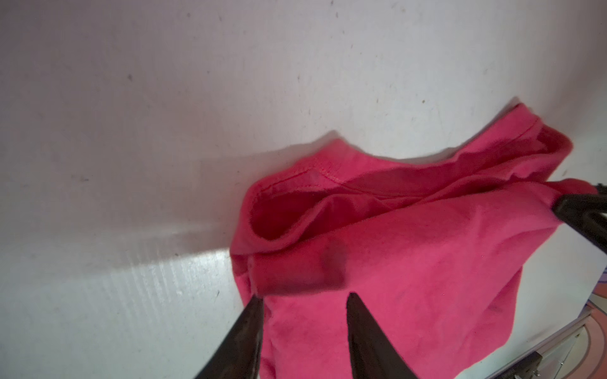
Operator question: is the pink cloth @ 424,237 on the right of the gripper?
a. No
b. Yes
b.
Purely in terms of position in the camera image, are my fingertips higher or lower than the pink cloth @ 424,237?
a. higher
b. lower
b.
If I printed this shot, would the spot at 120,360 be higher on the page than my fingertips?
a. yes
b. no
b.
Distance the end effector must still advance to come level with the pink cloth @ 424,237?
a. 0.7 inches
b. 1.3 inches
b.
